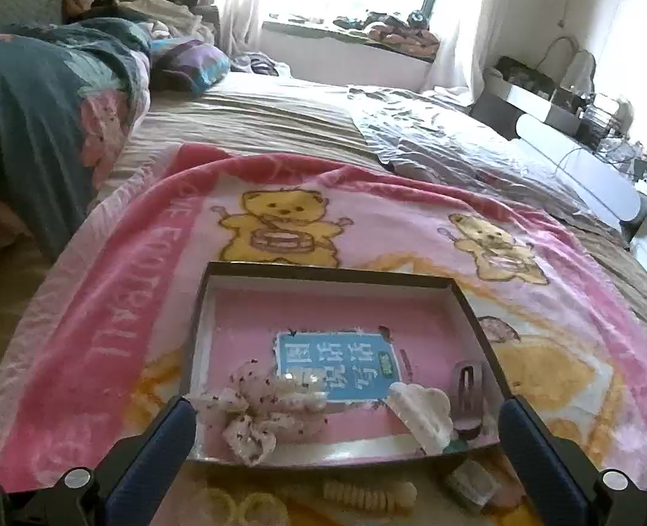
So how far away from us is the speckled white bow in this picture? 0.278 m
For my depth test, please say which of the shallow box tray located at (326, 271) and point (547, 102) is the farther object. Point (547, 102)
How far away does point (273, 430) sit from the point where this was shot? 0.266 m
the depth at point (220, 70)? 1.259 m
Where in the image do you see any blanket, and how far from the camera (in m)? (113, 338), 0.332 m
